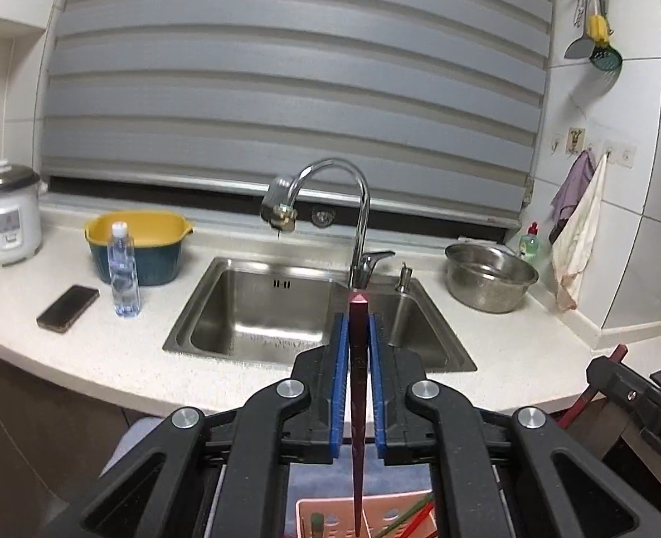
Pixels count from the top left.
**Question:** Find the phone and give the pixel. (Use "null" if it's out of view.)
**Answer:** (68, 308)

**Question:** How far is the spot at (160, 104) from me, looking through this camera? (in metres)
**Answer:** 0.818m

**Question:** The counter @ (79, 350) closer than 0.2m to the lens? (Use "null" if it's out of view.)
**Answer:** No

